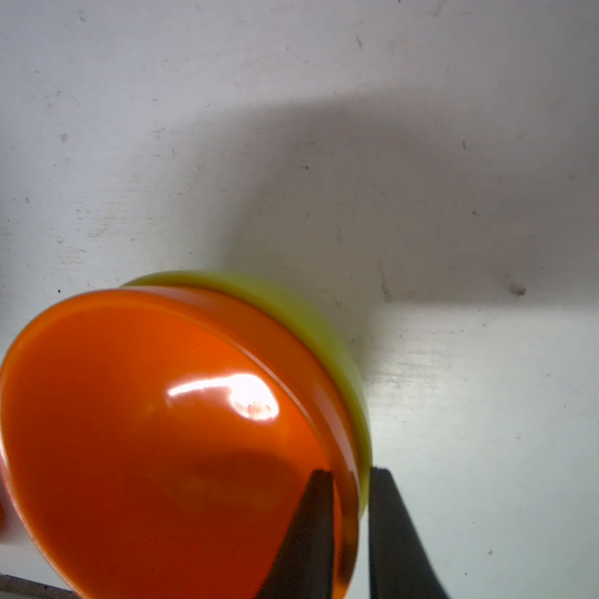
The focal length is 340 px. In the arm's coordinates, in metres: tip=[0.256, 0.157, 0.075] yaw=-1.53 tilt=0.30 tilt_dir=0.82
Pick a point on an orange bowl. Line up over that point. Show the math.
Orange bowl: pixel (172, 417)
Going straight down, the gripper lands at: (349, 488)
Error right in the image ≈ -0.072 m
Error up in the image ≈ -0.001 m
Image right, in the arm's axes = (cos(yaw), sin(yaw)) = (cos(-1.53), sin(-1.53)) = (0.041, -0.999)
Image up, in the arm's axes = (-sin(yaw), cos(yaw)) = (0.999, 0.041)
Move = error right × image right + error up × image up = -0.072 × (0.041, -0.999) + (-0.001) × (0.999, 0.041) = (-0.004, 0.072) m
Goal = tip + move = (0.256, 0.157) + (-0.004, 0.072) = (0.252, 0.229) m
Length of the move = √((-0.004)² + 0.072²) = 0.072 m
Lined up to begin with (within 0.02 m)? 0.072 ≥ 0.02, so no
